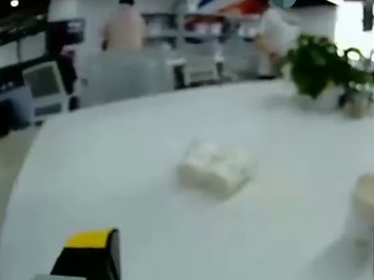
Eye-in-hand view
camera to point (323, 20) distance pls
Roughly 4.747 m from the viewpoint.
What depth would a depth sensor at the camera report for the white table at (144, 192)?
It's 0.405 m away.
Where along the depth axis is the crumpled white wad at (215, 166), counting from the camera?
Approximately 0.372 m.
I'd like the distance from the camera to the potted plant at (324, 71).
0.658 m or so.
Range to point (239, 29)?
Maybe 5.171 m.
please estimate depth for point (83, 130)
About 0.735 m from the camera.
how about point (346, 168), is it farther than 0.3 m from the camera
yes
Please report the distance between the lens and point (338, 121).
About 0.652 m.
